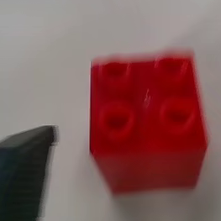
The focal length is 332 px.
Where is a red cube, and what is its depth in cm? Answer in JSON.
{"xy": [149, 122], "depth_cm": 9.9}
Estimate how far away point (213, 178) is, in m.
0.120
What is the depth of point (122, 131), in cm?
9.7
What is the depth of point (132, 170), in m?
0.105
